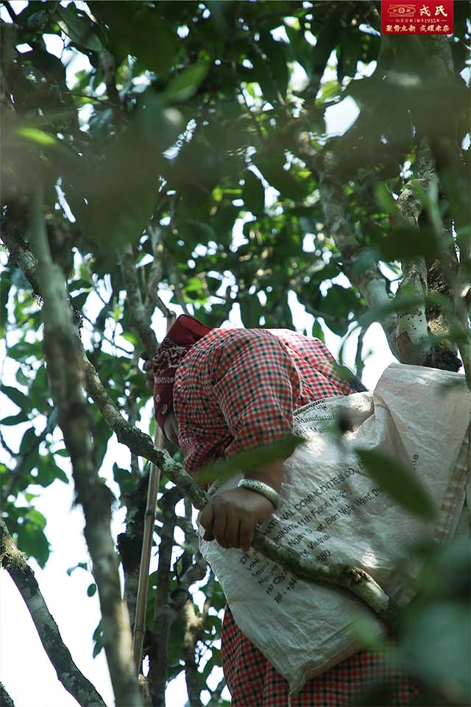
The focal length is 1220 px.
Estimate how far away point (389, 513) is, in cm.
246.7
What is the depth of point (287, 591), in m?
2.448
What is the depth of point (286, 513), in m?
2.521
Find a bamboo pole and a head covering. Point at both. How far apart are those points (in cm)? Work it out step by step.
Bamboo pole: pixel (147, 549), depth: about 330.0 cm
Head covering: pixel (173, 360), depth: about 303.9 cm
Offset in the image plane: about 52.3 cm
Depth offset = 330.0 - 303.9 = 26.1 cm
Straight-line distance = sqrt(offset in the image plane^2 + depth offset^2) = sqrt(52.3^2 + 26.1^2) = 58.5 cm
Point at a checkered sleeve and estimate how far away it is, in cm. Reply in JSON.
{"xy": [255, 388], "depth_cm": 252.7}
